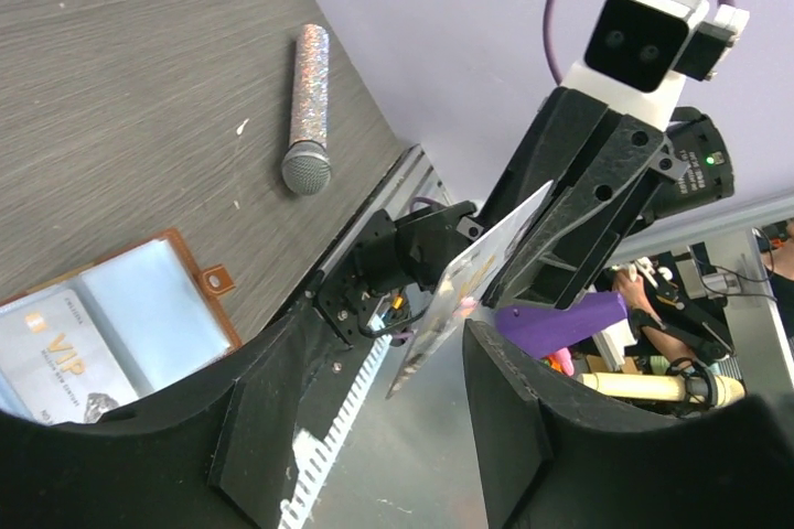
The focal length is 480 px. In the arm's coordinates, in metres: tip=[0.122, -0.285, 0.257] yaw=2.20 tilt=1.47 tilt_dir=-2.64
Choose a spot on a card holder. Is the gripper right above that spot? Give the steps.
Card holder: pixel (128, 303)
Spot straight below the gripper: (58, 429)
Offset right in the image ≈ 0.010 m
Offset up in the image ≈ 0.080 m
Image right, in the arm's axes = (cos(yaw), sin(yaw)) = (cos(2.20), sin(2.20)) = (-0.589, 0.808)
Image up, in the arm's axes = (-sin(yaw), cos(yaw)) = (-0.808, -0.589)
Move = offset right × image right + offset up × image up = 0.010 × (-0.589, 0.808) + 0.080 × (-0.808, -0.589) = (-0.071, -0.039) m
Goal = tip + move = (0.122, -0.285) + (-0.071, -0.039) = (0.051, -0.324) m
Length of the move = √((-0.071)² + (-0.039)²) = 0.081 m
Lined up (within 0.02 m)? 0.081 ≥ 0.02, so no
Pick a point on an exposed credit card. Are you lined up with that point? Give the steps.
Exposed credit card: pixel (44, 344)
Spot straight below the gripper: (58, 429)
Offset right in the image ≈ -0.025 m
Offset up in the image ≈ 0.042 m
Image right, in the arm's axes = (cos(yaw), sin(yaw)) = (cos(2.20), sin(2.20)) = (-0.589, 0.808)
Image up, in the arm's axes = (-sin(yaw), cos(yaw)) = (-0.808, -0.589)
Move = offset right × image right + offset up × image up = -0.025 × (-0.589, 0.808) + 0.042 × (-0.808, -0.589) = (-0.019, -0.045) m
Goal = tip + move = (0.122, -0.285) + (-0.019, -0.045) = (0.103, -0.330) m
Length of the move = √((-0.019)² + (-0.045)²) = 0.049 m
Lined up (within 0.02 m)? 0.049 ≥ 0.02, so no
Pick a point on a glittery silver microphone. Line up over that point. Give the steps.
Glittery silver microphone: pixel (307, 170)
Spot straight below the gripper: (58, 429)
Offset right in the image ≈ 0.124 m
Offset up in the image ≈ 0.264 m
Image right, in the arm's axes = (cos(yaw), sin(yaw)) = (cos(2.20), sin(2.20)) = (-0.589, 0.808)
Image up, in the arm's axes = (-sin(yaw), cos(yaw)) = (-0.808, -0.589)
Move = offset right × image right + offset up × image up = 0.124 × (-0.589, 0.808) + 0.264 × (-0.808, -0.589) = (-0.286, -0.055) m
Goal = tip + move = (0.122, -0.285) + (-0.286, -0.055) = (-0.164, -0.340) m
Length of the move = √((-0.286)² + (-0.055)²) = 0.291 m
Already lined up (within 0.02 m)? 0.291 ≥ 0.02, so no
